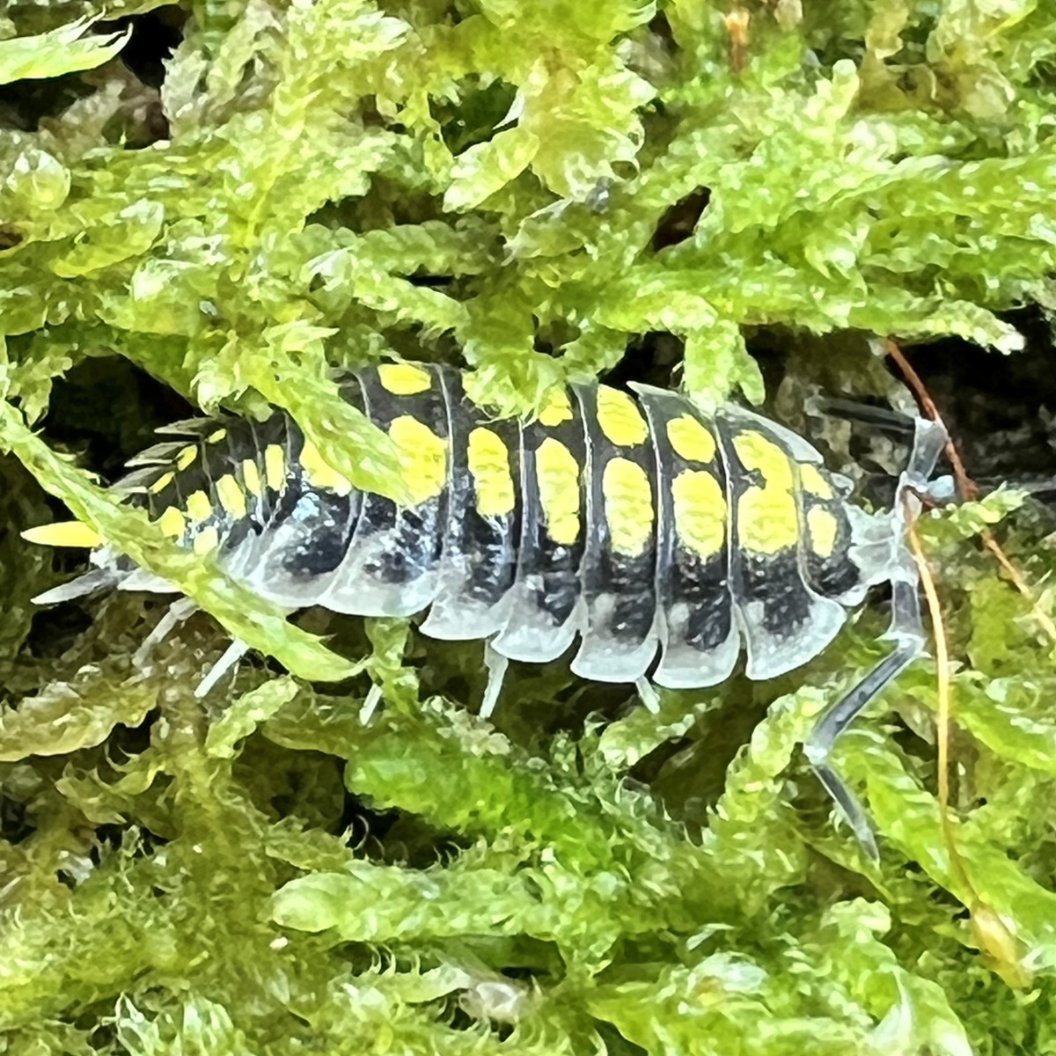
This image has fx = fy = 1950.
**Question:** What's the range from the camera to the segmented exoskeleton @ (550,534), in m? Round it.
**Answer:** About 0.04 m.

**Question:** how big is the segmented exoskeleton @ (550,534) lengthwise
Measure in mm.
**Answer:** around 18 mm

